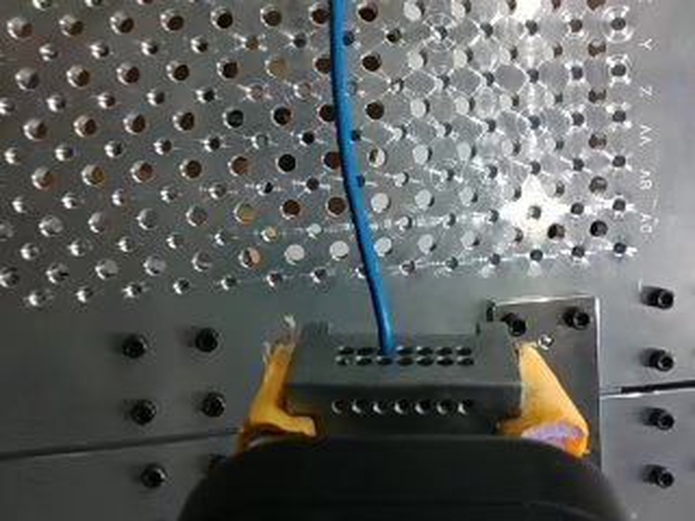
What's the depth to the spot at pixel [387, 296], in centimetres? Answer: 30
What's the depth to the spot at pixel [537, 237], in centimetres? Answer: 30
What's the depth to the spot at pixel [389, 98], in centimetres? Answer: 28
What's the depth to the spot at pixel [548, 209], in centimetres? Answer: 29
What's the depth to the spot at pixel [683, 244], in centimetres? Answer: 30
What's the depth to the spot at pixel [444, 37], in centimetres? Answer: 28
